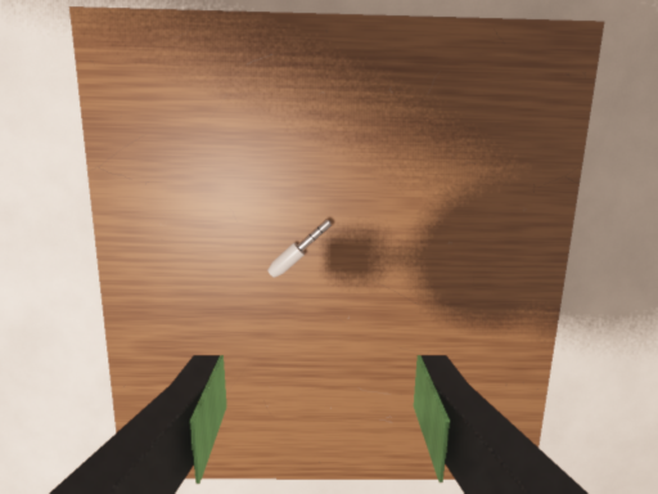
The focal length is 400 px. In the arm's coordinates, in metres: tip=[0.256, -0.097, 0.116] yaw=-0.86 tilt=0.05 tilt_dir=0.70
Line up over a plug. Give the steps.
Plug: at (296, 251)
Where the gripper would land: (321, 265)
Gap right in the picture ≈ -0.018 m
Gap up in the picture ≈ 0.014 m
Picture right, in the arm's axes = (cos(yaw), sin(yaw)) = (cos(-0.86), sin(-0.86)) = (0.652, -0.758)
Picture up, in the arm's axes = (-sin(yaw), cos(yaw)) = (0.758, 0.652)
Move = gap right × picture right + gap up × picture up = -0.018 × (0.652, -0.758) + 0.014 × (0.758, 0.652) = (-0.001, 0.023) m
New position = tip + move = (0.256, -0.097) + (-0.001, 0.023) = (0.255, -0.074) m
Distance to move = √((-0.001)² + 0.023²) = 0.023 m
Lined up already (within 0.02 m)? 0.023 ≥ 0.02, so no
